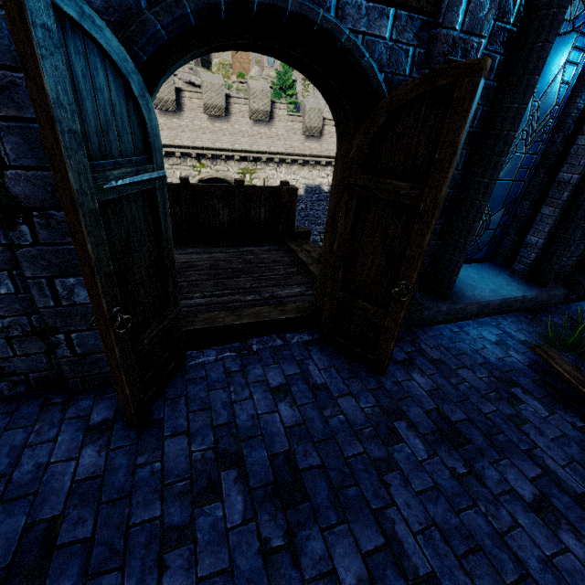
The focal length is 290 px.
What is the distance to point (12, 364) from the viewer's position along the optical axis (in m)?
2.36

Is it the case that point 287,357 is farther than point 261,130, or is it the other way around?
point 261,130

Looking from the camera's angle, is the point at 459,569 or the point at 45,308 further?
the point at 45,308

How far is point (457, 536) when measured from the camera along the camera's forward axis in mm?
1894

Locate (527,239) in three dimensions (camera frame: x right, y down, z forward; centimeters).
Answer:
(317, -72, 394)

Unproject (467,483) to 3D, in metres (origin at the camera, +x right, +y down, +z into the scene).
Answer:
(1.31, 1.43, 2.20)

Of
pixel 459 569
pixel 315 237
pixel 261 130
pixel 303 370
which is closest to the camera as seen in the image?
pixel 459 569

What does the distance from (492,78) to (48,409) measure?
15.3 ft

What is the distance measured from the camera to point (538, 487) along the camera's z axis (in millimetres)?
2215

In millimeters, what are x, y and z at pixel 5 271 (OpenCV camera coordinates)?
(-1992, -143, 2027)

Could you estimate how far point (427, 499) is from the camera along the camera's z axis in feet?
6.79

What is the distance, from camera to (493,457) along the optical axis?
240 cm

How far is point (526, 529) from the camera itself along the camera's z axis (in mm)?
1962

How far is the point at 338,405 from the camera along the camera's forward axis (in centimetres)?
271

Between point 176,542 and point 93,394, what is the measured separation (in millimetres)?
1476

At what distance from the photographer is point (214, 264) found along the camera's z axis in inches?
199

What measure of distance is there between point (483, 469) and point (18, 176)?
3.81 meters

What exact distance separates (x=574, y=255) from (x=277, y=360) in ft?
14.8

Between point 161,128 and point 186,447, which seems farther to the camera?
point 161,128

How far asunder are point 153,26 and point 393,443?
3.29 meters

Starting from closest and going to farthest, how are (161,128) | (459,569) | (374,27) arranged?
(459,569) < (374,27) < (161,128)

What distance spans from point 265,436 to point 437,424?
5.05 ft

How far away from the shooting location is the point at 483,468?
2307 mm
